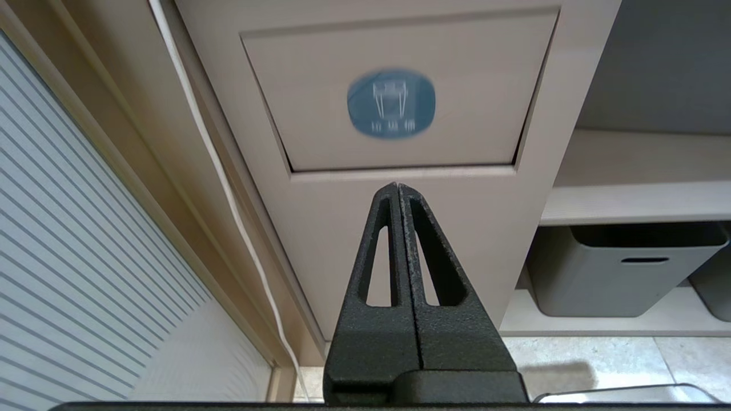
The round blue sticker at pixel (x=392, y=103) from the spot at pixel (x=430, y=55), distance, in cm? 7.3 cm
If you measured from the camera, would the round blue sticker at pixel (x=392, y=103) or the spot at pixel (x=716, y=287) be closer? The round blue sticker at pixel (x=392, y=103)
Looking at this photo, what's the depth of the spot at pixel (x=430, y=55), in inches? 14.8 in
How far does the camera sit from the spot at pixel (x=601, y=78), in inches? 23.5 in
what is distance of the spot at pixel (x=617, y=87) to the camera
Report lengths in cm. 60.1 cm
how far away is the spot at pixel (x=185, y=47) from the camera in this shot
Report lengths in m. 0.383 m
